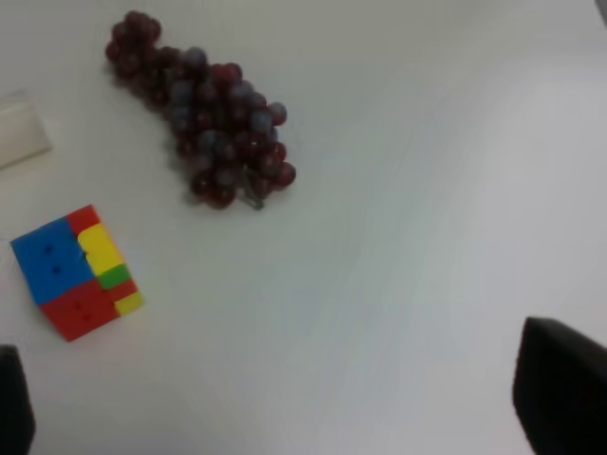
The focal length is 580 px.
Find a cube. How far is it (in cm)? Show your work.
Location: (82, 288)
Endpoints: (50, 223), (101, 324)
Size in the image = sqrt((101 - 50)**2 + (324 - 223)**2) = 113 px
True size ~ 7.5 cm
Distance from the camera = focal length * true size / size in the image = 580 * 7.5 / 113 = 38.5 cm
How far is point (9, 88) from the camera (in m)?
0.525
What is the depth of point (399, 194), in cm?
45.3
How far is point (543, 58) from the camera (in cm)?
53.3
